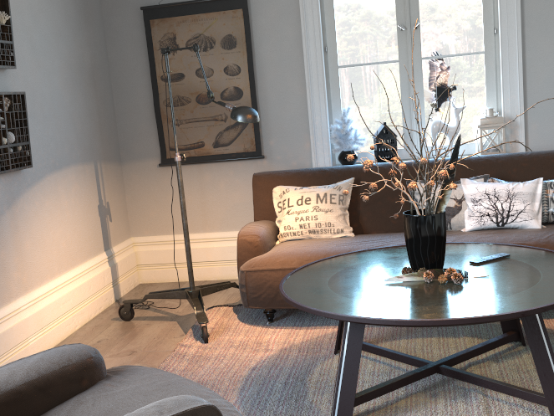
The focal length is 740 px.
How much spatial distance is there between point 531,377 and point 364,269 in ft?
2.78

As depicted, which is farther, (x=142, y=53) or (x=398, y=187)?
(x=142, y=53)

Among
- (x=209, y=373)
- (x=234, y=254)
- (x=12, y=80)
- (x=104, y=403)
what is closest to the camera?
(x=104, y=403)

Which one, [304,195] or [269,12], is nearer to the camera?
[304,195]

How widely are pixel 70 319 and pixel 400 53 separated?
279cm

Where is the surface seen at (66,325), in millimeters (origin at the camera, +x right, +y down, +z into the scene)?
(-1260, 700, 4395)

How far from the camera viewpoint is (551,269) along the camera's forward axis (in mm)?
3063

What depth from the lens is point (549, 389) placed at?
9.01 ft

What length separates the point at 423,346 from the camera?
3.68 metres

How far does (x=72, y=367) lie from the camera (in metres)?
2.30

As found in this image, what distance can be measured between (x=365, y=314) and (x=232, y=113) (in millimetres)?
1522

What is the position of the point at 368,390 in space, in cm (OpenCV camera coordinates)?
(37, 73, 296)

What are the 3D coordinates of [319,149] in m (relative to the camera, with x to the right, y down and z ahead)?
(0.30, -0.41, 5.25)

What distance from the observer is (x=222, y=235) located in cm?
547

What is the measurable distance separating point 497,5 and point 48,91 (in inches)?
116

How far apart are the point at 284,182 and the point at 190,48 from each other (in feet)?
3.61

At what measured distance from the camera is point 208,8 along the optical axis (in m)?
5.20

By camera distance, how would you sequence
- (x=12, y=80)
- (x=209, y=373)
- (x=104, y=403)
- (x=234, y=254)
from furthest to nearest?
(x=234, y=254) → (x=12, y=80) → (x=209, y=373) → (x=104, y=403)

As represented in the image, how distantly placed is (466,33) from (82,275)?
2991 millimetres

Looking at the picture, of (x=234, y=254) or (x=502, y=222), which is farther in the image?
(x=234, y=254)

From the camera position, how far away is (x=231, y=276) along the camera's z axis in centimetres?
548

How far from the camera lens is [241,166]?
538cm

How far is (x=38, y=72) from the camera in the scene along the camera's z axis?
14.3 feet
